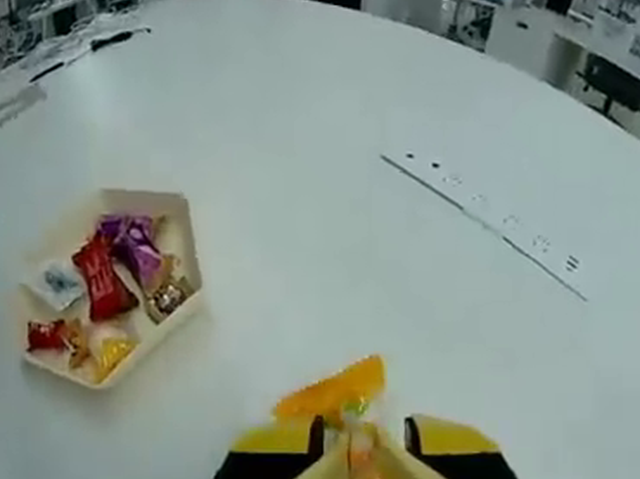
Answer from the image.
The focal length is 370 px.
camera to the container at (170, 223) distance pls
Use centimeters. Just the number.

34.0

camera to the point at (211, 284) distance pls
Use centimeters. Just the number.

30.8

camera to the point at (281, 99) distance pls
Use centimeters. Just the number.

54.4

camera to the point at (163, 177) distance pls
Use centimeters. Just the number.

41.1

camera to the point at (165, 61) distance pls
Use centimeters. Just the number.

70.5

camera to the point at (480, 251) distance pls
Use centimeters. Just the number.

33.6

